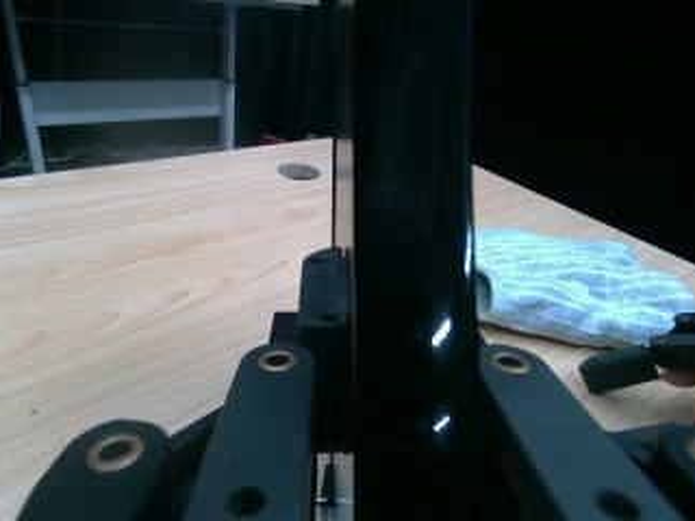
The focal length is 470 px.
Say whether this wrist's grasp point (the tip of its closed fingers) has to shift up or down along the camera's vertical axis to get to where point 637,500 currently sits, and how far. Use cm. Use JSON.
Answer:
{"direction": "down", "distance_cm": 1.8}

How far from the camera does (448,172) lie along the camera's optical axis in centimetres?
6.4

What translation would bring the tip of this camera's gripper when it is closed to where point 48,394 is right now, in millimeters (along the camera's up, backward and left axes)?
(-62, -122, 159)

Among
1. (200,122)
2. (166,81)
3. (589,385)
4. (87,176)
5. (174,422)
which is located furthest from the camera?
(200,122)

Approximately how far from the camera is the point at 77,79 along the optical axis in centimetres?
154.1

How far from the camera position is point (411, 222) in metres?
0.064

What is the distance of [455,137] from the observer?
0.063m

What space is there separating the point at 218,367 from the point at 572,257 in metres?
0.295

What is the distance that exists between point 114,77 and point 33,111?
0.987 feet

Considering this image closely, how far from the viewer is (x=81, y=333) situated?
0.901 ft

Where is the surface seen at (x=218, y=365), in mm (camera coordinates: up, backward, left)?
(-62, -273, 76)

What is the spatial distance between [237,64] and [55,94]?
70.4cm

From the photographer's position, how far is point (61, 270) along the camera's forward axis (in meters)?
0.320

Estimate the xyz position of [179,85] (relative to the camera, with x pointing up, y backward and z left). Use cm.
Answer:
(64.8, -171.0, 62.6)

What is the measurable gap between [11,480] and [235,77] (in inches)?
72.23

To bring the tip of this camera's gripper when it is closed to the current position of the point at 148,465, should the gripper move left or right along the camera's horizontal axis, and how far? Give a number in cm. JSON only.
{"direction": "left", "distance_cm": 2.7}

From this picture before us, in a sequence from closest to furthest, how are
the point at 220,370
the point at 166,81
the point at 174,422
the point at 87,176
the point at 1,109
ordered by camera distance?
the point at 174,422 < the point at 220,370 < the point at 87,176 < the point at 1,109 < the point at 166,81

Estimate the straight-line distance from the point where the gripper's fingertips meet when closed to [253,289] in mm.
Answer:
237

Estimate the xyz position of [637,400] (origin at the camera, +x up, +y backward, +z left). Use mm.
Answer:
(-90, -313, -186)

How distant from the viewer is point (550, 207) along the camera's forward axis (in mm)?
574

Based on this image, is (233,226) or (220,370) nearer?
(220,370)

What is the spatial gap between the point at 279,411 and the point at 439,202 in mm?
36

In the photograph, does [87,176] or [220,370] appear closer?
[220,370]

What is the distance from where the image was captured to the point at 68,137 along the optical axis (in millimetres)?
1800

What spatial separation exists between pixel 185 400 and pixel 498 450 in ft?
0.713

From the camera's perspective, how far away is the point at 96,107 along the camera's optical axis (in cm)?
156.7

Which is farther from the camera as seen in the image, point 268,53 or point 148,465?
point 268,53
